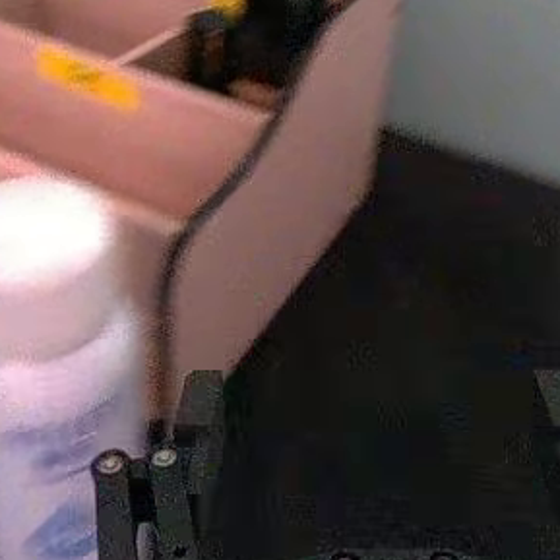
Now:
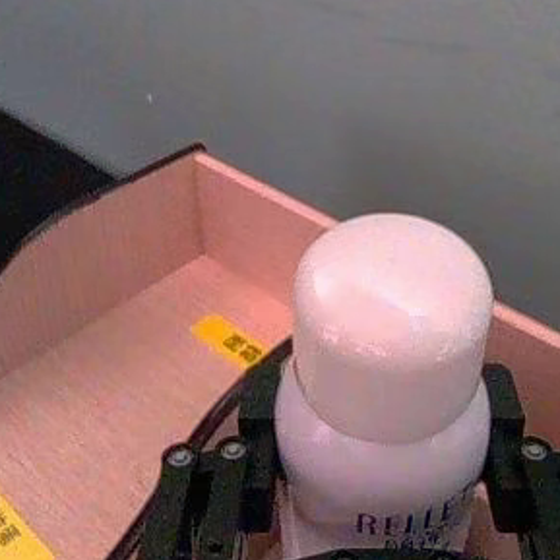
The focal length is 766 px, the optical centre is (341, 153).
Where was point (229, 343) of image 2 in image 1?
out of view
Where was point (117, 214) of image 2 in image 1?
out of view
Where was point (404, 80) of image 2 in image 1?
out of view
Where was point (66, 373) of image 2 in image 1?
out of view
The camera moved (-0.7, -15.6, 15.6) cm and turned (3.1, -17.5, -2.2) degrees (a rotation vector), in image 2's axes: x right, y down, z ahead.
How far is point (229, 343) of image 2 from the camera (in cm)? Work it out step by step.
Match in image 1: out of view, so can't triangulate
Depth: about 30.8 cm
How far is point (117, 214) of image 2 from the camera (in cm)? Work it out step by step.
Match in image 1: out of view, so can't triangulate
Depth: about 30.8 cm
